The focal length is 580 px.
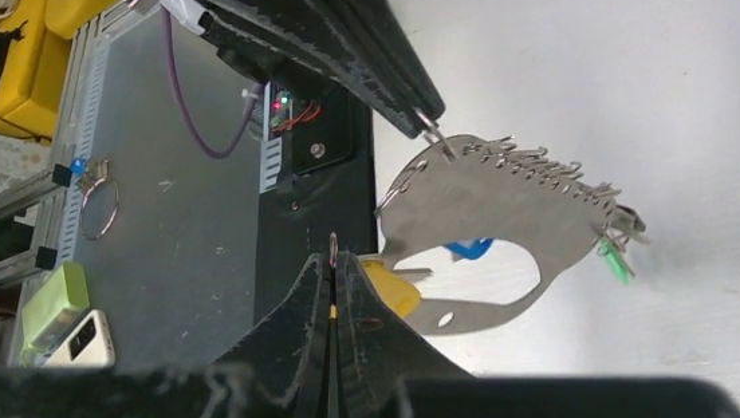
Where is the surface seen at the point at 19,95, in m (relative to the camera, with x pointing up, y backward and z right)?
(0.435, -2.130, -1.346)

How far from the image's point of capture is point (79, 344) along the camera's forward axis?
64.6cm

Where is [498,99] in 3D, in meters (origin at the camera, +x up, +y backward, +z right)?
(0.084, -0.449, 0.098)

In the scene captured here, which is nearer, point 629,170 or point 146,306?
point 629,170

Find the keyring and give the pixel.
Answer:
(496, 215)

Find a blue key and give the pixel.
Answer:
(469, 249)

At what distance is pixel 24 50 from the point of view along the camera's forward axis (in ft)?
7.28

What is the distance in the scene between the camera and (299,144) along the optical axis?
548mm

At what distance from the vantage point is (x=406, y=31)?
52.6 cm

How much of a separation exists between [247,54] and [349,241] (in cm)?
18.8

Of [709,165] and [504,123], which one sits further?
[504,123]

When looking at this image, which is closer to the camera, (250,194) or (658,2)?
(658,2)

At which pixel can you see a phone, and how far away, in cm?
(82,339), 64.8 cm

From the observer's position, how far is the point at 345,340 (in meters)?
0.09

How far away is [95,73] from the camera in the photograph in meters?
0.86

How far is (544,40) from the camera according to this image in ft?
1.45

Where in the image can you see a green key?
[614,259]

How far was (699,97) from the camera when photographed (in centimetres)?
36.9

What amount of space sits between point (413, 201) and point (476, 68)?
0.32m

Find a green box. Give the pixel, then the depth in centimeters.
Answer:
(52,299), 67.9 centimeters

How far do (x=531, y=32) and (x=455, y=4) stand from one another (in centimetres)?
8.3

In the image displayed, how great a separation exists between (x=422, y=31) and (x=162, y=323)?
38.9 centimetres
